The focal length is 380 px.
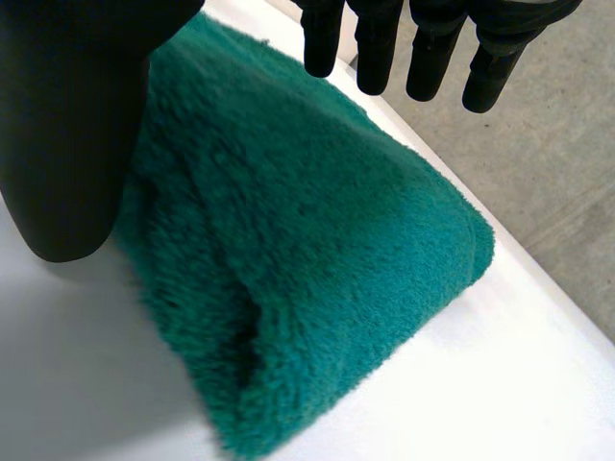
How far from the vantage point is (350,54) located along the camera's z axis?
872 mm

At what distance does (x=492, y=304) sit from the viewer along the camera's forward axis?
293mm

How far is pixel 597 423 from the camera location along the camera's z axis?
0.850 feet

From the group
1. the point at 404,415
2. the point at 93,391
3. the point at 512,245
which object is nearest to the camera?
the point at 93,391

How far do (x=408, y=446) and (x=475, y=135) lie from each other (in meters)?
0.678

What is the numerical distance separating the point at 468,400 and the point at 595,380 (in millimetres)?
237

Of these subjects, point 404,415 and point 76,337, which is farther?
point 404,415

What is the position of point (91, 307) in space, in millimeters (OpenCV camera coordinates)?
(-62, 23, 109)

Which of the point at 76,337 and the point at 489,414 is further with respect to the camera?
the point at 489,414

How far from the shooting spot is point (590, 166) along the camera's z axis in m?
0.581

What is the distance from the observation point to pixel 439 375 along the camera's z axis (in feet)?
0.593

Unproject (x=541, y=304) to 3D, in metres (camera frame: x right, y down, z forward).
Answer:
(0.249, 0.081, 0.394)

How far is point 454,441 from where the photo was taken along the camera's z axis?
0.507ft

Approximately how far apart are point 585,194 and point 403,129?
30.9 centimetres

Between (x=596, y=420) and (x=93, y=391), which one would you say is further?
(x=596, y=420)

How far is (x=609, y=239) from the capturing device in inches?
21.99

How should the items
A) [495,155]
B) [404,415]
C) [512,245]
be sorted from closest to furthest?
[404,415] → [512,245] → [495,155]

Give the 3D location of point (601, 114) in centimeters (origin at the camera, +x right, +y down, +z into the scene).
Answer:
(45.8, -17.4, 57.8)

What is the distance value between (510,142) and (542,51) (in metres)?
0.159

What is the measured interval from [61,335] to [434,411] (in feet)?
0.475

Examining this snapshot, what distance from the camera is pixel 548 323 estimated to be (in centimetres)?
35.8

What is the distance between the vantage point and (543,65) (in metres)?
0.637

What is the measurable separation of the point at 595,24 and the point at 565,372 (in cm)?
58.7
